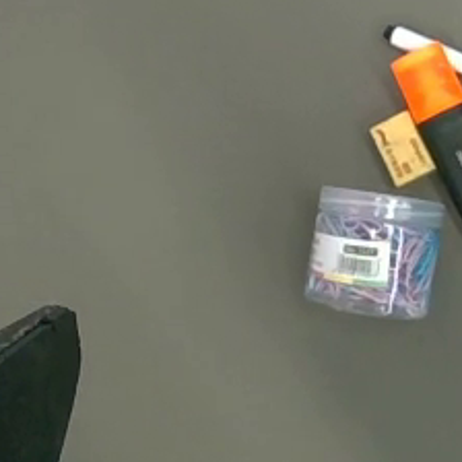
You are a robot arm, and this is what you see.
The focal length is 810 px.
### Width across the orange cap, please. (Unit: cm)
roughly 2.6 centimetres

### I need the actual distance from the orange cap seen at x=430, y=85 to the orange-capped black marker seen at x=448, y=126, not the on-screen one. (Unit: cm)
roughly 2.2 centimetres

